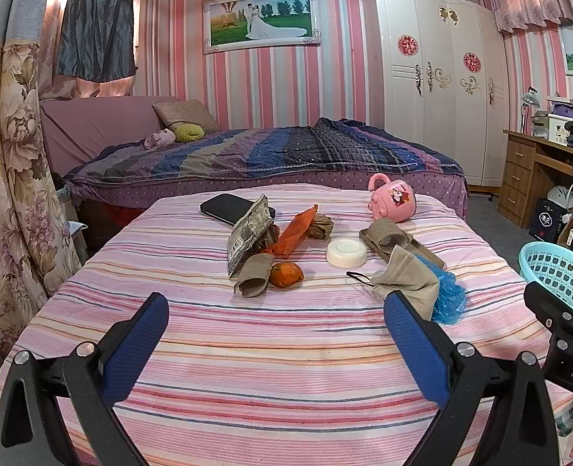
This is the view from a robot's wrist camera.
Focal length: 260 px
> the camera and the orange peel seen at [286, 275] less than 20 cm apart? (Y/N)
N
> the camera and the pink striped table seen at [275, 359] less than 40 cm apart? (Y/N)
Y
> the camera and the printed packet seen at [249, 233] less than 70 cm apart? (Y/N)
Y
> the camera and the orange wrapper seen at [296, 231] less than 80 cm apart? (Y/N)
Y
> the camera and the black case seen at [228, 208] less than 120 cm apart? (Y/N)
Y
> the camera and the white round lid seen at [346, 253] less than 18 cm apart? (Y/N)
N
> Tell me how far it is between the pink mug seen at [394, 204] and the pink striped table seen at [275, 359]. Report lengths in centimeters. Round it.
34
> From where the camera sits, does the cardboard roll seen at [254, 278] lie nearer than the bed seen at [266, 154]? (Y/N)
Y
